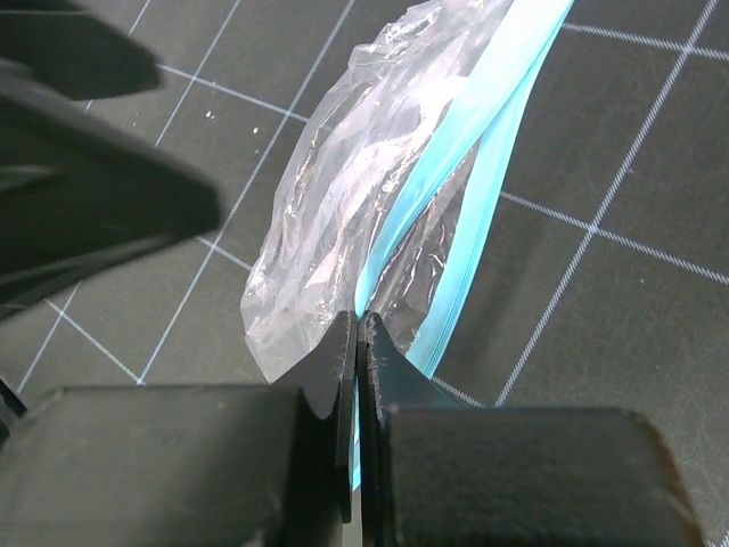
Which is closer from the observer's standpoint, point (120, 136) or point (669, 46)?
point (120, 136)

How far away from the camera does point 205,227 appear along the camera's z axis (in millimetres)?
104

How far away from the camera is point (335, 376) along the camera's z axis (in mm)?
90

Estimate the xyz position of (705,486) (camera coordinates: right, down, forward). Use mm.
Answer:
(146, 91, 190)

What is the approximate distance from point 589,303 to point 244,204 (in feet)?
0.74

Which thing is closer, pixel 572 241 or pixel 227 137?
pixel 572 241

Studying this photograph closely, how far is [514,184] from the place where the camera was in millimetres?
247

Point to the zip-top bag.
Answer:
[342,171]

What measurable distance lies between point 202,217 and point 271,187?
211 millimetres

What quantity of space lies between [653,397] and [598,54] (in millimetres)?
184

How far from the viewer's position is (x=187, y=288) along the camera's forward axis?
31.3cm

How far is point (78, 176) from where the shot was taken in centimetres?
8.2

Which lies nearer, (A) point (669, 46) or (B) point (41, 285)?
(B) point (41, 285)

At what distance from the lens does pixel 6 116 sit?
0.07 m

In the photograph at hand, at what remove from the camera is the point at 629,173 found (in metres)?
0.23

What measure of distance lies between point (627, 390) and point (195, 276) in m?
0.27

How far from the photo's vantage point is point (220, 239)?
1.024 ft

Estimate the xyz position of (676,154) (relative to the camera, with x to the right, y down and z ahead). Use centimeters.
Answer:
(15.5, -5.9, 22.1)
